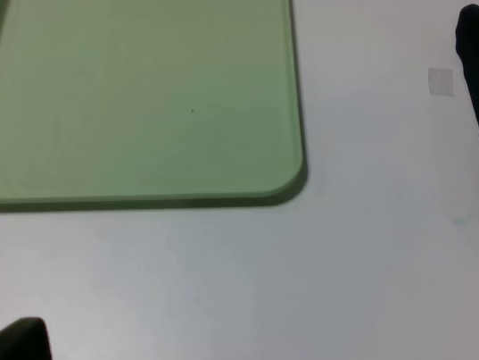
1. Planning a pinch grasp on the tape marker at <441, 80>: how wide is it? (in cm) Digits only.
1.9
